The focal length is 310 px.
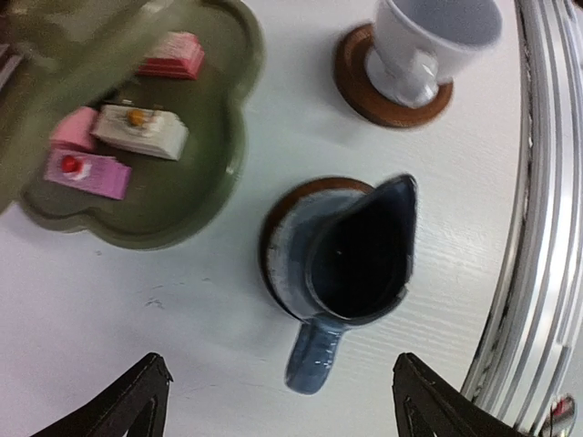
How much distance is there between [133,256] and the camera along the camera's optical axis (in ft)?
0.731

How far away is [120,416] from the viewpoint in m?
0.060

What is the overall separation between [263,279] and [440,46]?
0.613ft

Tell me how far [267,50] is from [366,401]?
11.72 inches

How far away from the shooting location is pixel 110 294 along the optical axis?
221mm

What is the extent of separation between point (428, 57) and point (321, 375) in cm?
17.1

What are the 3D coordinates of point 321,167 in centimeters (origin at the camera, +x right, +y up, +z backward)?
(2.8, 3.3, -22.5)

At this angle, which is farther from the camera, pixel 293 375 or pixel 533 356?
pixel 533 356

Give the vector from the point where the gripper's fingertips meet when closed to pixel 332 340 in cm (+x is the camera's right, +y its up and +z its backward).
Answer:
(2.2, -0.3, -3.5)

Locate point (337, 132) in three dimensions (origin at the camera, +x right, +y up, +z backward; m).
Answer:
(0.042, 0.061, -0.228)

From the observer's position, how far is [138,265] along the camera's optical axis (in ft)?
0.729

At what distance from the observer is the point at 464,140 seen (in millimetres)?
225

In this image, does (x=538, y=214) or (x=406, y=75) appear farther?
(x=538, y=214)

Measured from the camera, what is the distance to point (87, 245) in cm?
22.5

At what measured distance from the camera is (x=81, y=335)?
0.218m

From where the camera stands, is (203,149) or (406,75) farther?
(203,149)

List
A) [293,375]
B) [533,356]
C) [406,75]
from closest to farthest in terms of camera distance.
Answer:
1. [293,375]
2. [406,75]
3. [533,356]

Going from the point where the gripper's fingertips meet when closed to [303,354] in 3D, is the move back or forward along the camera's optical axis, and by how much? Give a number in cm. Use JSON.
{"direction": "forward", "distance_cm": 3.7}

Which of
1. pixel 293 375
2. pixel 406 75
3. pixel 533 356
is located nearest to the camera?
pixel 293 375

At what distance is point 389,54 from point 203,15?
17.5cm

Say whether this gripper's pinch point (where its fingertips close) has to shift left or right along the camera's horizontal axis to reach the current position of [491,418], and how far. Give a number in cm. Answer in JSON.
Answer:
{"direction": "right", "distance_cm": 5.0}

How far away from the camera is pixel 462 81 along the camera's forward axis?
230 millimetres

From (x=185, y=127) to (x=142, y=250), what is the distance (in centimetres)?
10.0

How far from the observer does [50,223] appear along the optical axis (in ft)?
0.704

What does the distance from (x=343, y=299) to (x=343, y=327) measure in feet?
0.276

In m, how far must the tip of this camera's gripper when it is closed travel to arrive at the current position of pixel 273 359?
0.133

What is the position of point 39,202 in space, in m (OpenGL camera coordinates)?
(-0.224, 0.010, -0.226)
